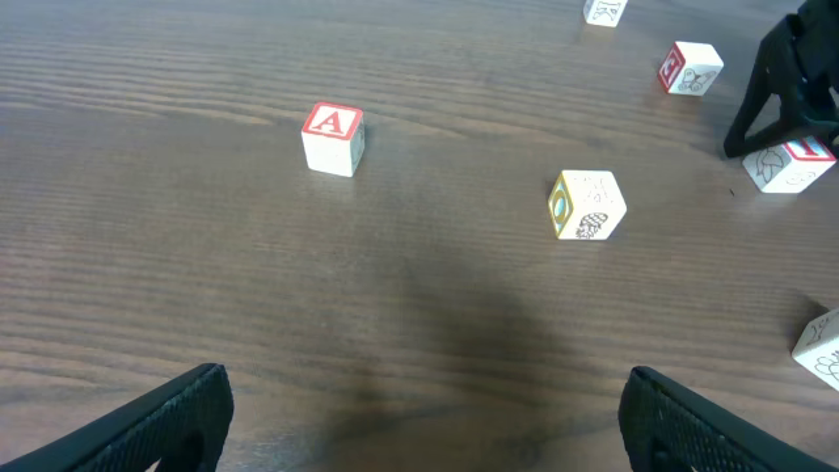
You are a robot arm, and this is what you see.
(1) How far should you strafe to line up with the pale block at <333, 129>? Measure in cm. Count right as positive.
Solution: -5.3
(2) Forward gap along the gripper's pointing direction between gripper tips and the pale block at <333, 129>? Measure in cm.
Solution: 18.3
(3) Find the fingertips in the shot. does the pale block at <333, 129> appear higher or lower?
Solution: higher
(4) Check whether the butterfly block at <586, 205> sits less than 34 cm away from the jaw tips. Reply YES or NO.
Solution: YES
